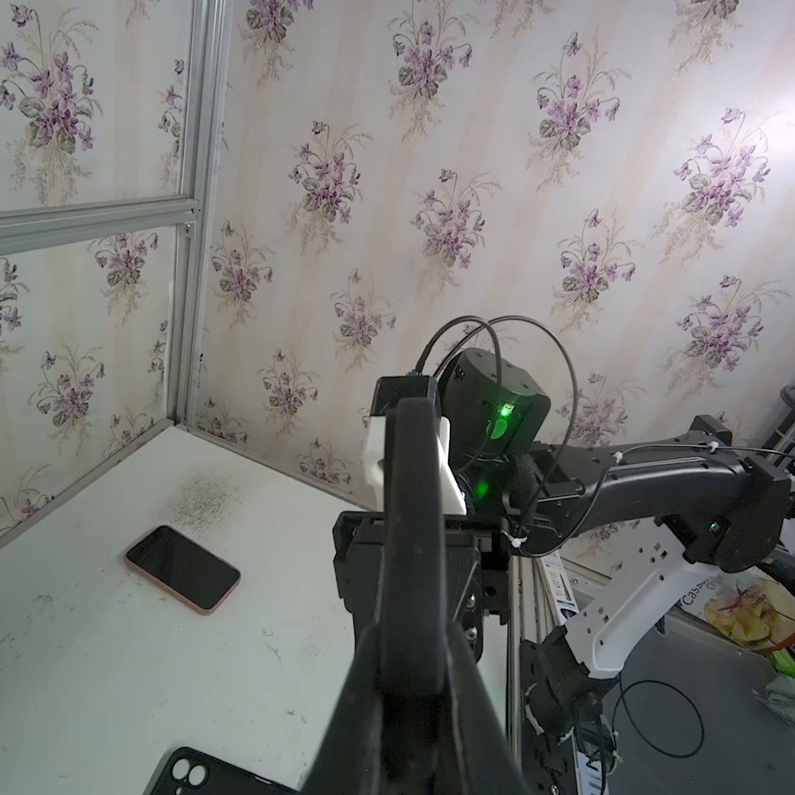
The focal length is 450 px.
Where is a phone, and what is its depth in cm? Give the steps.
Pixel: (165, 556)
Endpoints: (140, 539), (226, 596)
Span in the image = sqrt((226 - 140)^2 + (596 - 539)^2) = 103 px
Real span ≈ 15.2 cm
Distance = focal length * real span / span in the image = 450 * 15.2 / 103 = 66.4 cm
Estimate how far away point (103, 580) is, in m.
0.593
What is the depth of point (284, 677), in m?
0.567
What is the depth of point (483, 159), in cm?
67.9
